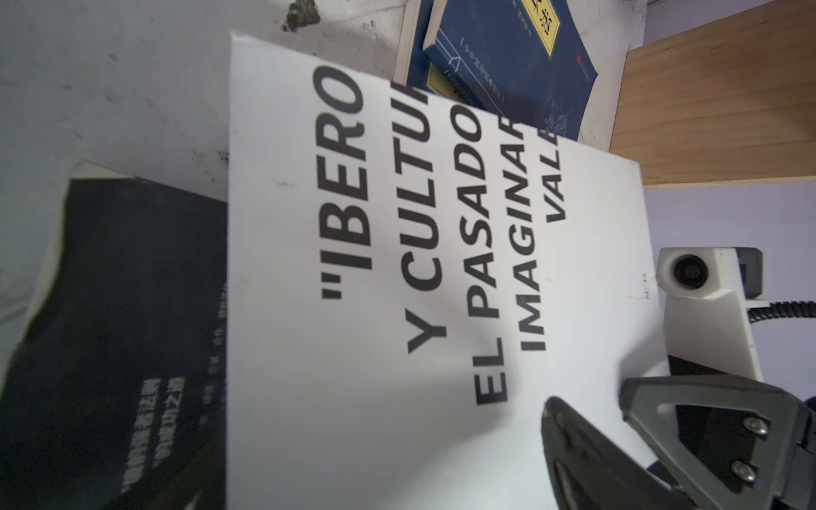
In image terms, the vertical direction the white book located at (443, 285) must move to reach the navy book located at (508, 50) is up.
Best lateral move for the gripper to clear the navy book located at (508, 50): left.
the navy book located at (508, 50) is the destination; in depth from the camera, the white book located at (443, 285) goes farther
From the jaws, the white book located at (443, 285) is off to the right as seen in the photo.
